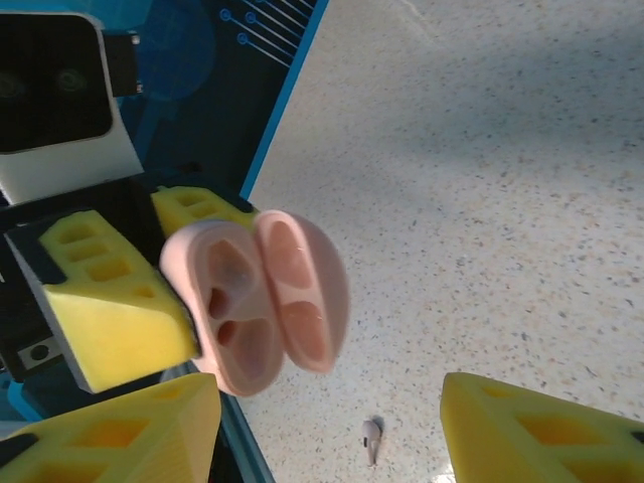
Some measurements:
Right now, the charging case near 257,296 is 3.2 centimetres from the gripper tips.
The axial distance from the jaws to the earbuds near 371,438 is 13.9 centimetres.
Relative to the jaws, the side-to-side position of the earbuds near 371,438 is 3.6 centimetres to the right.
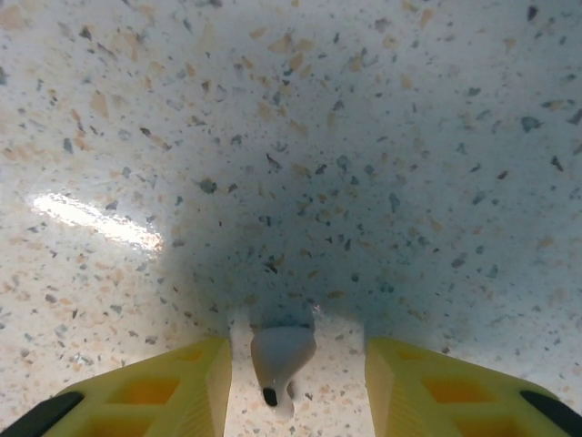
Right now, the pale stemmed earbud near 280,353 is 0.8 centimetres from the gripper tips.
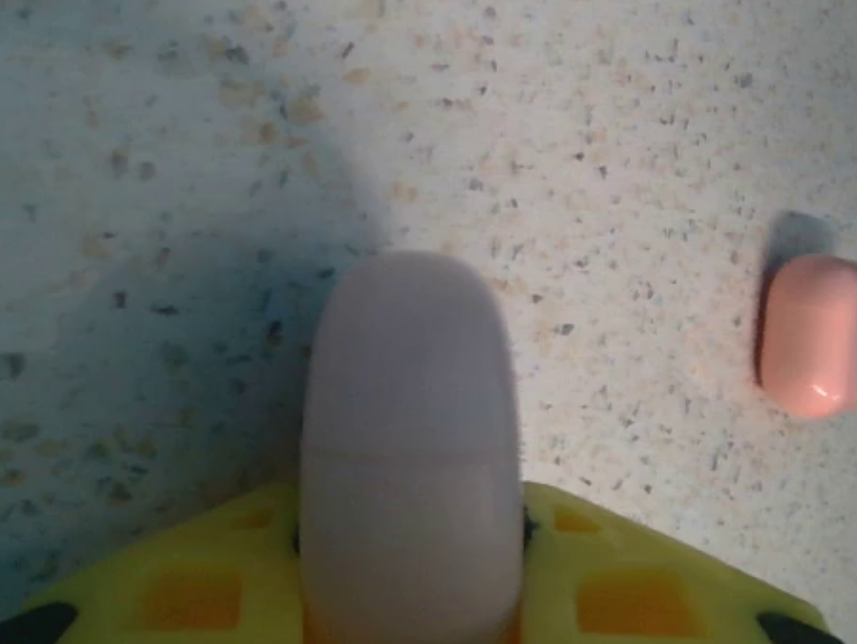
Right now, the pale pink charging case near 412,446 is 3.3 centimetres from the gripper tips.
